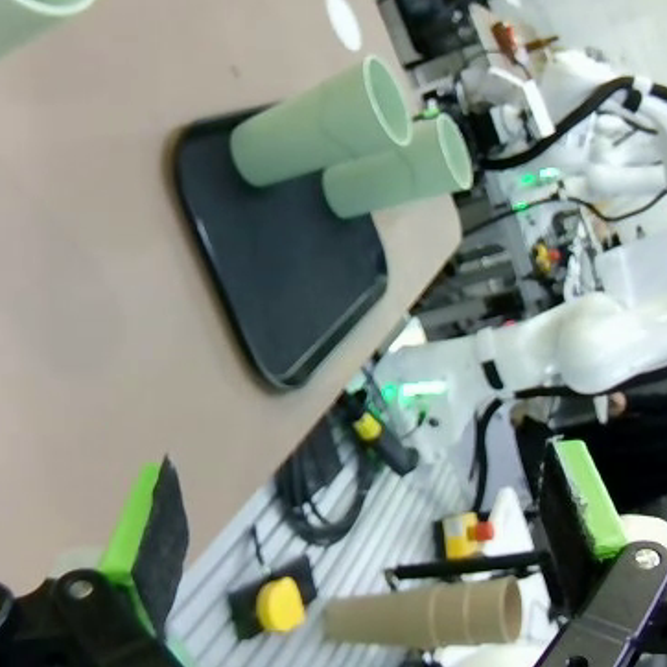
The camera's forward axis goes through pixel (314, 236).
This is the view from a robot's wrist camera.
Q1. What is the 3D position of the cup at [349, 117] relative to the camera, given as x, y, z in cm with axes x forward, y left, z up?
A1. (56.5, -3.0, 10.2)

